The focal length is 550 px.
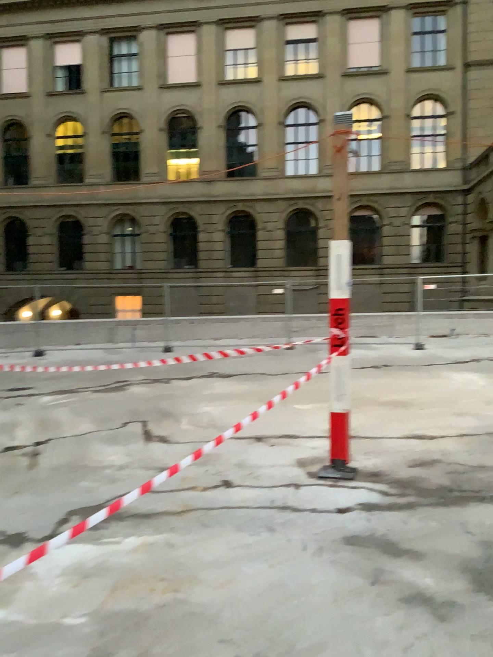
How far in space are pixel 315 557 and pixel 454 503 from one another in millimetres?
1331

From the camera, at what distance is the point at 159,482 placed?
15.0 feet

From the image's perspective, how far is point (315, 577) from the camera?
2.95m

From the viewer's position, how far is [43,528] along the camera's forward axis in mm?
3744

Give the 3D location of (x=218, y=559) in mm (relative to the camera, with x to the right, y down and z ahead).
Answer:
(-160, 1403, 3213)

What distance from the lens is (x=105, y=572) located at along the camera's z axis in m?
3.13

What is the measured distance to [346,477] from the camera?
452 centimetres

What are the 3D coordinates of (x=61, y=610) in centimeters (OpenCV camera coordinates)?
(-93, 146, 275)

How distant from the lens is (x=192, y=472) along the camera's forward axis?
4.77m

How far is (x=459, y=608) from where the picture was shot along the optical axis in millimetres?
2635

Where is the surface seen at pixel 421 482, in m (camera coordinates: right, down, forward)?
(1.41, 1.29, 4.38)

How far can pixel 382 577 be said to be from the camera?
2924 mm

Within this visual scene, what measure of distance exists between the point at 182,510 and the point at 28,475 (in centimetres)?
161

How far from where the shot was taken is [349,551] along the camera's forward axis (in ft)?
10.6
